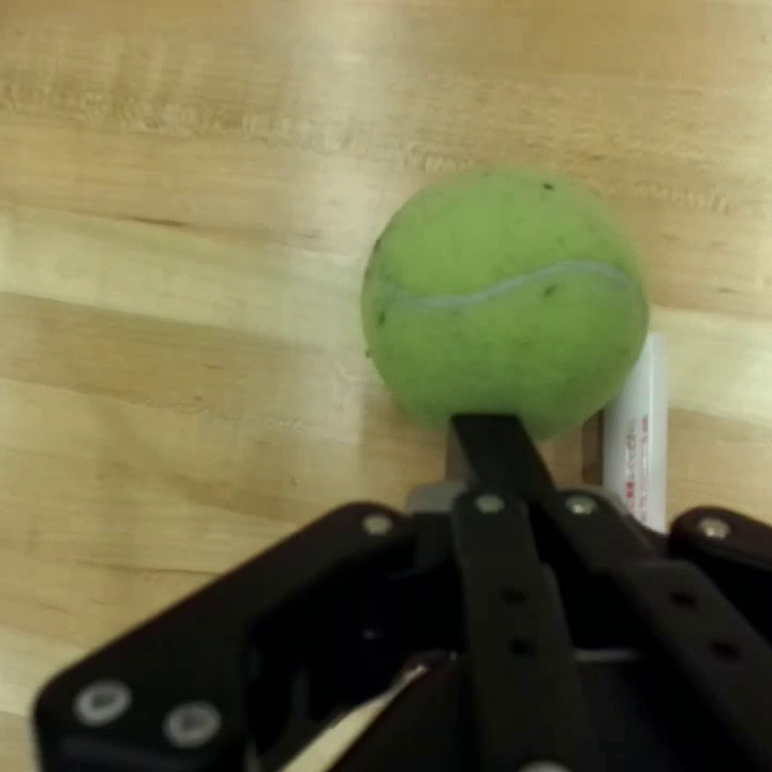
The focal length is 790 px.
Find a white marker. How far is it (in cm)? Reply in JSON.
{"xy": [638, 411], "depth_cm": 19.7}
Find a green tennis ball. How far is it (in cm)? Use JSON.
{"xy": [505, 314], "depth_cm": 14.4}
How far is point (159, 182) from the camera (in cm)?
22.6
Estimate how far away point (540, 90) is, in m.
0.21
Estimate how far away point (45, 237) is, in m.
0.23
